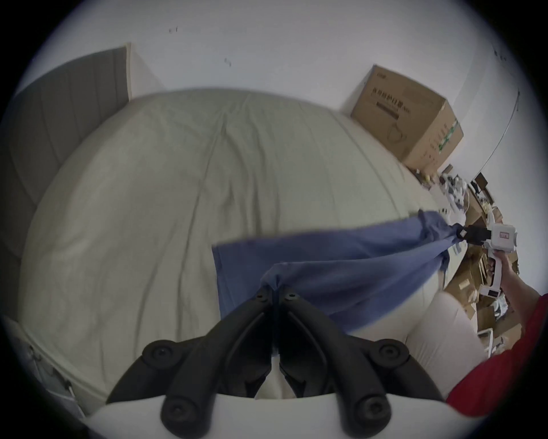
the surface at column 309, row 168 vs the surface at column 256, row 81 closest: the surface at column 309, row 168
nearer to lens (the surface at column 211, row 131 / the surface at column 204, row 283): the surface at column 204, row 283
range to the surface at column 134, row 171: 22 cm
distance from camera to the surface at column 215, row 208: 22 cm
direct distance the surface at column 308, row 149–the surface at column 211, row 131: 25 cm
